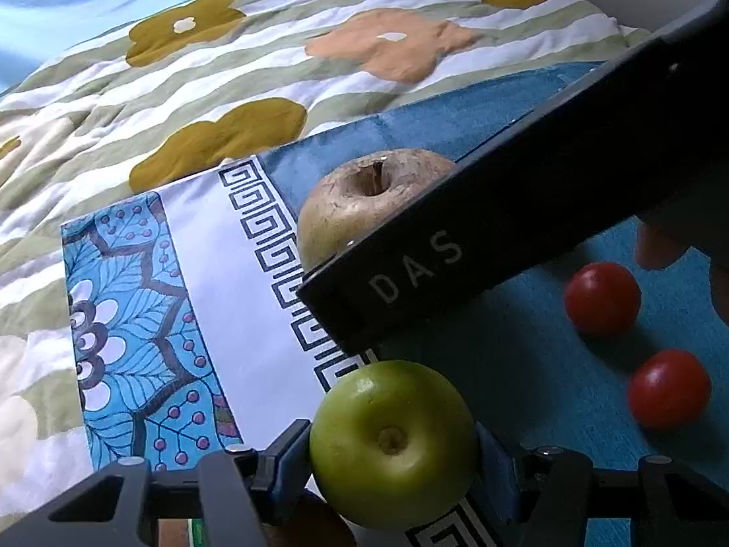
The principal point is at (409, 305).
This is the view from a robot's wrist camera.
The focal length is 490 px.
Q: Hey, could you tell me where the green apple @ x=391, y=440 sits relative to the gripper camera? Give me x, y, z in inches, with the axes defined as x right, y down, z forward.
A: (0.0, 1.2, 4.8)
